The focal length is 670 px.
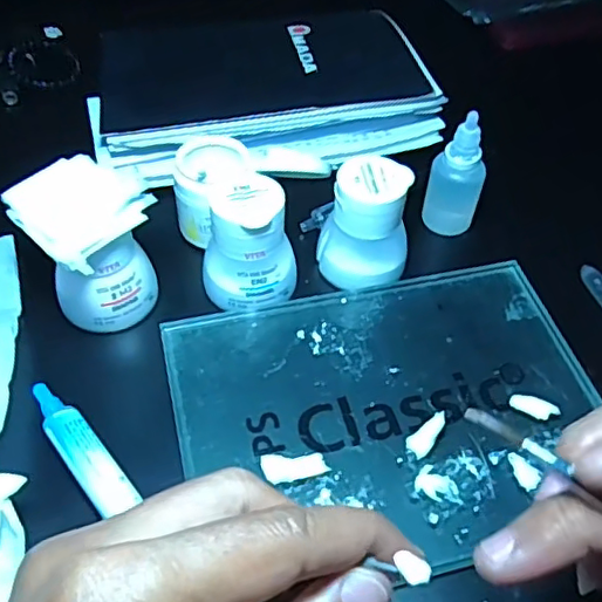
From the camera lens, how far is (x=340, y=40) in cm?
46.6

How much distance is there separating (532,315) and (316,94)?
0.628 feet

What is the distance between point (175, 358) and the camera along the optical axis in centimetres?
33.2

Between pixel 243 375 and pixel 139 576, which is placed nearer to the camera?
pixel 139 576

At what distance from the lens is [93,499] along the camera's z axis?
276 millimetres

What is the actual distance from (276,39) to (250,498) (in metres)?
0.366

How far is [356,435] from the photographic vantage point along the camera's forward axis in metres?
0.309

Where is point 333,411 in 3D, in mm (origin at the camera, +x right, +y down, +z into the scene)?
(15, 53, 316)

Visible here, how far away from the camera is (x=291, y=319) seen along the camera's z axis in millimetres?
348

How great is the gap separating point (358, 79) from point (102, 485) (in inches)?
11.64

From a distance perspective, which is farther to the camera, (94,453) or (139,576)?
(94,453)

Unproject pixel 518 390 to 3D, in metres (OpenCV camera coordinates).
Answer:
(0.107, 0.044, 0.324)

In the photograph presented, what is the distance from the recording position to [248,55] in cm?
44.4

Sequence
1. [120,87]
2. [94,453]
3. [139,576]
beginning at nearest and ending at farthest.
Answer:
1. [139,576]
2. [94,453]
3. [120,87]

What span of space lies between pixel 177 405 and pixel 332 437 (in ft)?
0.244

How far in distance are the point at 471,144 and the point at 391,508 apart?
19.9 cm

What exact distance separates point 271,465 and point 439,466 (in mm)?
75

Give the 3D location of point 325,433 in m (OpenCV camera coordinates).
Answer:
(0.011, 0.062, 0.308)

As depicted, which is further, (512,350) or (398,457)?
(512,350)

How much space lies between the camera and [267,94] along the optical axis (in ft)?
1.373

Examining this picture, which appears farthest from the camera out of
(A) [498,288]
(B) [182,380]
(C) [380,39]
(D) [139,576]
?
(C) [380,39]

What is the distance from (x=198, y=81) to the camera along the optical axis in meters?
0.414

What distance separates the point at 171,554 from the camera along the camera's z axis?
14.5cm
